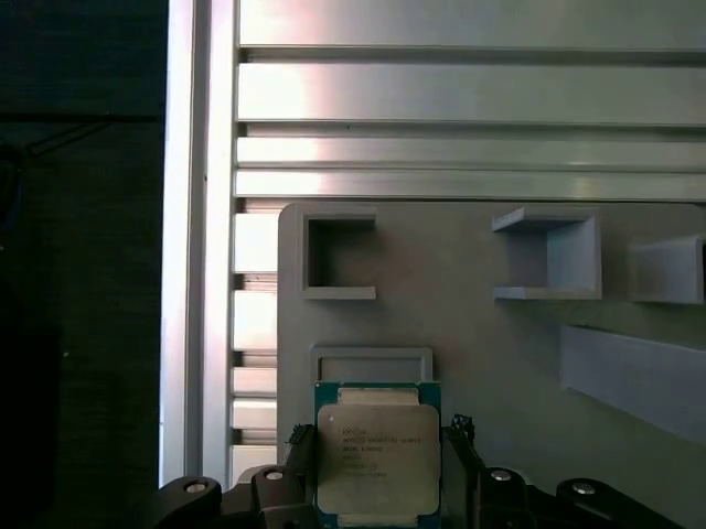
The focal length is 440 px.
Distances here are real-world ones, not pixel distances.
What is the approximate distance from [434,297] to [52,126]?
111.3 centimetres

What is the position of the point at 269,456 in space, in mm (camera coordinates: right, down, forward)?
(-42, 95, 222)

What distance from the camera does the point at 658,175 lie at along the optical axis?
22.6 centimetres

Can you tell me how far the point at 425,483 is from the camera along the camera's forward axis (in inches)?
5.95

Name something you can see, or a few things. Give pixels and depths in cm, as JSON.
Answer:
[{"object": "cpu", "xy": [378, 468], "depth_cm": 15.1}]

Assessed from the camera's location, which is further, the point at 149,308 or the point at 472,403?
the point at 149,308

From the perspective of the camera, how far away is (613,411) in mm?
216

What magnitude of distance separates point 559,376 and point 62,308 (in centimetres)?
119.2

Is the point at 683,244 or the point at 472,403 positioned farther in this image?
the point at 472,403

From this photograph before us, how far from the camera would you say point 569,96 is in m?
0.23

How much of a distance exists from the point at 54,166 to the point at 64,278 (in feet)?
0.93

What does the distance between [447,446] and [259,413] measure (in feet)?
0.37

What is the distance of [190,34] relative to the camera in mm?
229

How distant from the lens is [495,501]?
0.10 metres

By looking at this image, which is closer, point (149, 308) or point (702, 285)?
point (702, 285)

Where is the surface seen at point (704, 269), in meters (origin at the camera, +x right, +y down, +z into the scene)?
(0.146, 0.000, 0.179)

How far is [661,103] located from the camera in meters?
0.23

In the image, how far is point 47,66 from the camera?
3.630 feet
